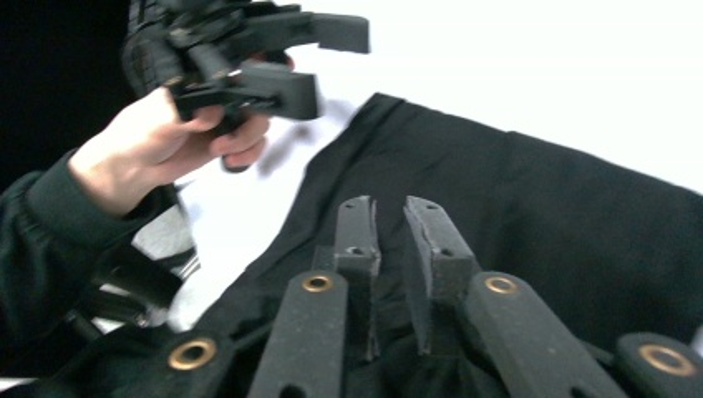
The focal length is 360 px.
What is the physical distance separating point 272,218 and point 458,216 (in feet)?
0.48

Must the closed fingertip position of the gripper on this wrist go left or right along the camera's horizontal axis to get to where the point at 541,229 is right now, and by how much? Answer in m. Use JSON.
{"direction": "right", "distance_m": 0.081}

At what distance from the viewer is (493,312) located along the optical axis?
0.197ft

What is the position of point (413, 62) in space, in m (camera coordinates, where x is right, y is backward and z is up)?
(0.048, -0.278, 0.106)

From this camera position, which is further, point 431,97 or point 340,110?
point 340,110

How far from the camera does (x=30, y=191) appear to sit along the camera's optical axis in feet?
0.94

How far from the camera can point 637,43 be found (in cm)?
18.9

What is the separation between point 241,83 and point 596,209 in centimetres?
17.9

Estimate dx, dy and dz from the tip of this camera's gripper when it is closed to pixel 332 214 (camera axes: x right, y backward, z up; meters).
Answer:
(-0.021, -0.134, -0.004)

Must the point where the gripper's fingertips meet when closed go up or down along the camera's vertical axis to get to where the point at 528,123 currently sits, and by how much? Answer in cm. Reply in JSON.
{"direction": "up", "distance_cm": 4.9}

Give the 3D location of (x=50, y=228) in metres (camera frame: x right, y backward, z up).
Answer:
(-0.244, -0.291, -0.024)

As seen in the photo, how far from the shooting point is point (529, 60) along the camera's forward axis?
22.1cm

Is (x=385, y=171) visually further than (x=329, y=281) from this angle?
Yes

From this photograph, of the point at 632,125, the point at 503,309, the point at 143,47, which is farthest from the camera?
the point at 143,47

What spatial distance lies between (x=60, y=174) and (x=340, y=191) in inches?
8.64

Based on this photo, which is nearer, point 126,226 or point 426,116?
point 426,116

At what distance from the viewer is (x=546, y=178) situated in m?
0.18

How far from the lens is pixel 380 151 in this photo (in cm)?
24.5

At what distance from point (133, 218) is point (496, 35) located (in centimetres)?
32.3

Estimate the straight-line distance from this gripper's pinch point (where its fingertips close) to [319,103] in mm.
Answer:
87

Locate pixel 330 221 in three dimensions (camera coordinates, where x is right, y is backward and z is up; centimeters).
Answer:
(-1.4, -24.4, -1.5)

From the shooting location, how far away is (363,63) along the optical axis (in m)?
0.31

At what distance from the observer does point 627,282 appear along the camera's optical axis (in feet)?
0.47

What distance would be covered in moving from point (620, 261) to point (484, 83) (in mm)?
133

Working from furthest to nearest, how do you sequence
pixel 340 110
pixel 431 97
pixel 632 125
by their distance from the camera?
pixel 340 110
pixel 431 97
pixel 632 125

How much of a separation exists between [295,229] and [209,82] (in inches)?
4.45

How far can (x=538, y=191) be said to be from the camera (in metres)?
0.18
